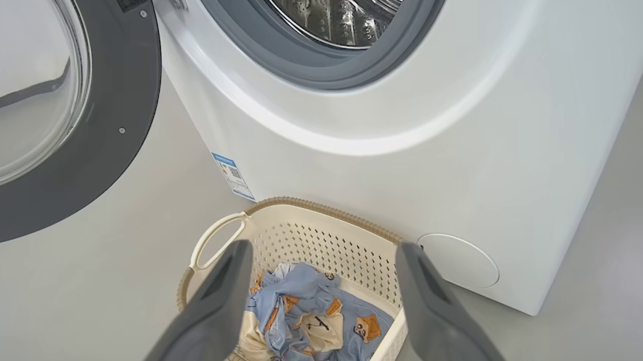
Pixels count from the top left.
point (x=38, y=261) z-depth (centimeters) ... 69
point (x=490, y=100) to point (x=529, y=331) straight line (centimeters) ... 32
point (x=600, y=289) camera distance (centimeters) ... 46
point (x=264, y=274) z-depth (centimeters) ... 53
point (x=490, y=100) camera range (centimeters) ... 27
